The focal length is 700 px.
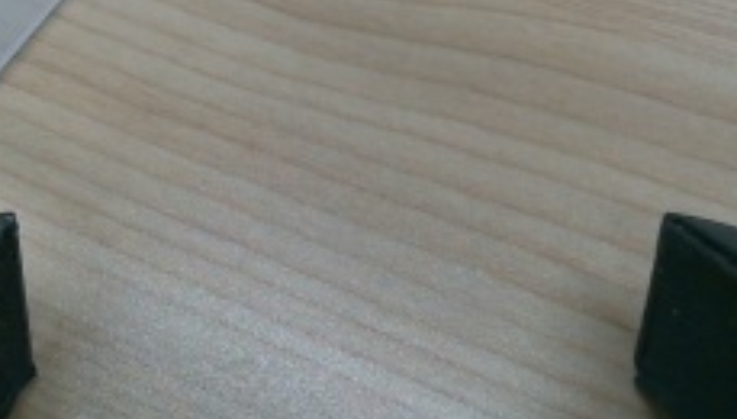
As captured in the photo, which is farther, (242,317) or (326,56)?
(326,56)

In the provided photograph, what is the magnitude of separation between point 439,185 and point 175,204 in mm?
43

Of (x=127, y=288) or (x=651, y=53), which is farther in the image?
(x=651, y=53)

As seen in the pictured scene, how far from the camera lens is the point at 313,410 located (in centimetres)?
9.9

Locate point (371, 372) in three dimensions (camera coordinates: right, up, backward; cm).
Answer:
(0.0, -2.3, -10.2)

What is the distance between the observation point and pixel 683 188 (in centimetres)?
12.3

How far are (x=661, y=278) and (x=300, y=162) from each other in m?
0.056

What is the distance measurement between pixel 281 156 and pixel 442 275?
1.28 inches

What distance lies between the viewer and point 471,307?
10.9 cm

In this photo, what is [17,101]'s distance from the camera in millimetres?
114

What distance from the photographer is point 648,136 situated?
127 millimetres

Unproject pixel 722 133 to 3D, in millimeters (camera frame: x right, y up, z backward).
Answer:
(60, 13, -129)

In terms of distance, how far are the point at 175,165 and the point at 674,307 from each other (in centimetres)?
7.4

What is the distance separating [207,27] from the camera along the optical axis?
0.126m

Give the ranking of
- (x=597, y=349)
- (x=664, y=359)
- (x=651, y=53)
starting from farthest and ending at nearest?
1. (x=651, y=53)
2. (x=597, y=349)
3. (x=664, y=359)

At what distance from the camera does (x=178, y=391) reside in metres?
0.097

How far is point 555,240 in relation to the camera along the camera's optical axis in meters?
0.116

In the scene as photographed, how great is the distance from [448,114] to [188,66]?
0.154 ft

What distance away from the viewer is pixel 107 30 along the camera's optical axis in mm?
123

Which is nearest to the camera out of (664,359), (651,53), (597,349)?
(664,359)

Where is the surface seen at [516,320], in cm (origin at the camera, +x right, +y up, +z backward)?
(2.2, -1.7, -10.9)

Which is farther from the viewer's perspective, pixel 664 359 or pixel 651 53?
pixel 651 53
